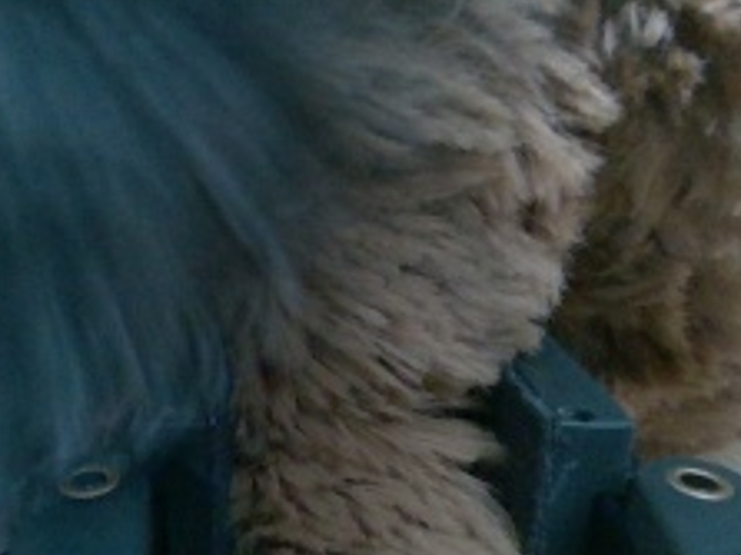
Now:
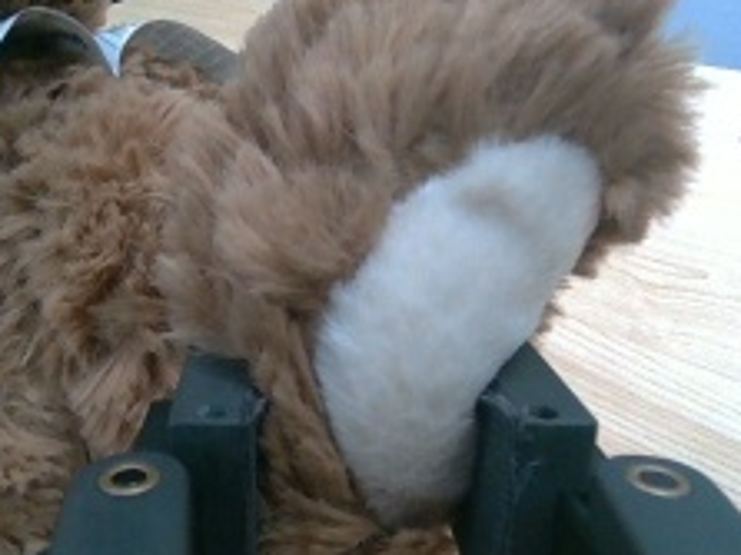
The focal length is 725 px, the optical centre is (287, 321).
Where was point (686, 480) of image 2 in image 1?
on the gripper
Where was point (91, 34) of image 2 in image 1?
out of view
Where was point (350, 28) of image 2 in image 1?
out of view
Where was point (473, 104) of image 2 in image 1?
out of view
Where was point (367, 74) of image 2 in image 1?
out of view
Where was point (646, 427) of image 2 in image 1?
out of view
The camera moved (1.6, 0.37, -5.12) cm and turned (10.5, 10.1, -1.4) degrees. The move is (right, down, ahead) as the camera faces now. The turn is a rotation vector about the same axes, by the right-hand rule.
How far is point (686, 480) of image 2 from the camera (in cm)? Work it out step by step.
In image 1: it moves with the camera, so can't triangulate
Estimated depth ~ 7.2 cm
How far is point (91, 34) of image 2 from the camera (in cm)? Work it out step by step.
In image 1: out of view, so can't triangulate
Estimated depth ~ 16.5 cm
